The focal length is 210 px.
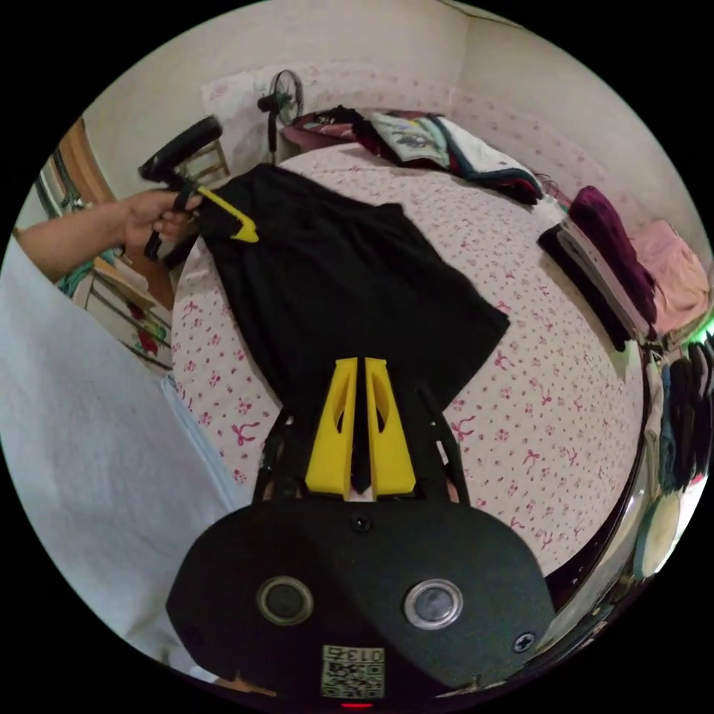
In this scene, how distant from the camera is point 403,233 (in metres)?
0.28

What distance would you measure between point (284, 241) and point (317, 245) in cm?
5.2

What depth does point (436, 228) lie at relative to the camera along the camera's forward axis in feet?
1.05

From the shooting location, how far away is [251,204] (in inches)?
11.98

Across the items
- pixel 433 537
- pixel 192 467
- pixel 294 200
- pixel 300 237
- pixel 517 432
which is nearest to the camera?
pixel 433 537

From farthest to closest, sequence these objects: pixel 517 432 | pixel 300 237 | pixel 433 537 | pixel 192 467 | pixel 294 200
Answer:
pixel 294 200 → pixel 300 237 → pixel 517 432 → pixel 192 467 → pixel 433 537

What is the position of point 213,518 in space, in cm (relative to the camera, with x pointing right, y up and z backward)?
(-16.0, -17.0, -15.6)

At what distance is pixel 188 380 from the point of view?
0.696ft

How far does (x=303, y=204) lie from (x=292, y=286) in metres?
0.21

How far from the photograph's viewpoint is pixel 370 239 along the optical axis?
0.900 ft

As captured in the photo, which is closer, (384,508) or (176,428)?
(384,508)

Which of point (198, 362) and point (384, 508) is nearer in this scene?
point (384, 508)

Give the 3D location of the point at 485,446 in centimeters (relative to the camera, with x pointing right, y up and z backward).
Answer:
(14.4, -9.6, -20.0)

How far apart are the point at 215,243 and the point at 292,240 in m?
0.14

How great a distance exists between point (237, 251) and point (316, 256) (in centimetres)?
13.0

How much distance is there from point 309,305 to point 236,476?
0.21m

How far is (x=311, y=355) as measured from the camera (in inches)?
8.60

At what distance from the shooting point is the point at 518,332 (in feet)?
0.83

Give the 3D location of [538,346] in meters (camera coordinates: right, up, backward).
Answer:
(0.276, 0.024, -0.247)

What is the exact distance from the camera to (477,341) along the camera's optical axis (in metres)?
0.23

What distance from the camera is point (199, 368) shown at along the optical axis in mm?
217

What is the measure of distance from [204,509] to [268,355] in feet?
0.64

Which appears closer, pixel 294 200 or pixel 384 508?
pixel 384 508
